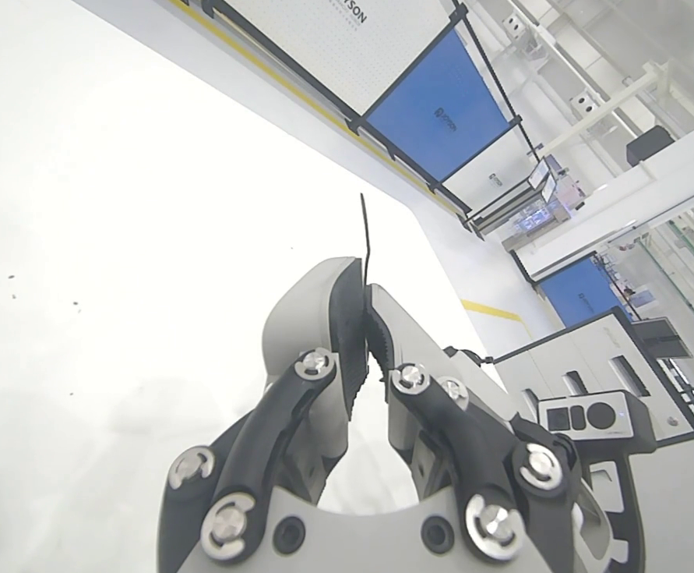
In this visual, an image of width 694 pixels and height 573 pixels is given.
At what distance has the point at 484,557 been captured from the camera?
55 mm

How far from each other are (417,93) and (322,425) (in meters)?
2.807

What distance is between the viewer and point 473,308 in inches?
100.15

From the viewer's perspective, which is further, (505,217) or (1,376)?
(505,217)

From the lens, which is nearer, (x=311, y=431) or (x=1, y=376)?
(x=311, y=431)

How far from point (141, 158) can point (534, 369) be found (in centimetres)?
108.0

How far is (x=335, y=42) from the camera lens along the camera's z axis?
6.795 ft

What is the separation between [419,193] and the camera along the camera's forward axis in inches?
119.51

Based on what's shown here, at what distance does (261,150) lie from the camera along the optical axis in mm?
423

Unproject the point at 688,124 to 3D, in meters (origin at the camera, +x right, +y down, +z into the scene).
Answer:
(3.753, -1.793, 3.593)

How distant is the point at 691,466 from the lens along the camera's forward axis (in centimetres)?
80.5

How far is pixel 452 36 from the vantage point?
217.8 cm

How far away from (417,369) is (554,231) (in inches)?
180.02

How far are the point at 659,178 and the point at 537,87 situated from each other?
199.9 cm

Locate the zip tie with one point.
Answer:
(366, 234)

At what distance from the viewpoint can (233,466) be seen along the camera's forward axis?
0.236ft

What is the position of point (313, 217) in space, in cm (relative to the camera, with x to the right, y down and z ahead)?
(-4.0, -8.6, 43.5)

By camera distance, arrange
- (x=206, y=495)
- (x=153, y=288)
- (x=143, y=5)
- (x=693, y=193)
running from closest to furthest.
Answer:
(x=206, y=495)
(x=153, y=288)
(x=143, y=5)
(x=693, y=193)
